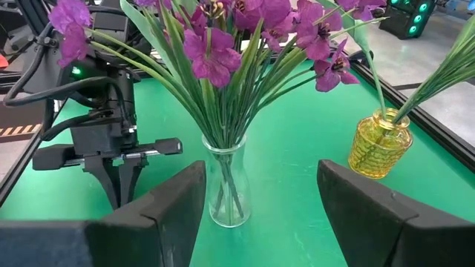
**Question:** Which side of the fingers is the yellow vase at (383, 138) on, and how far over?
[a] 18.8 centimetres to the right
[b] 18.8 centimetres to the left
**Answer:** [a]

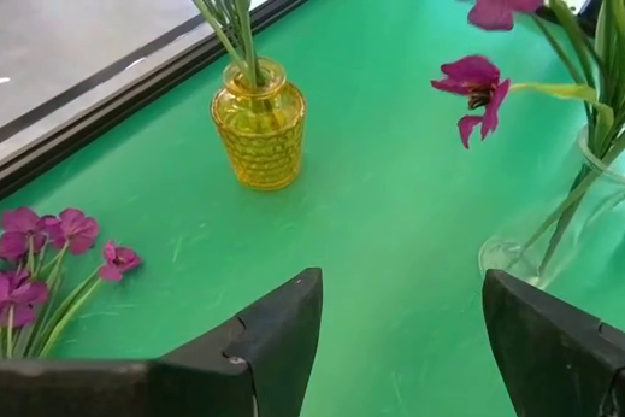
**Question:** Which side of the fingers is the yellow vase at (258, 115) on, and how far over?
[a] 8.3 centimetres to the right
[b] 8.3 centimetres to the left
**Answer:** [b]

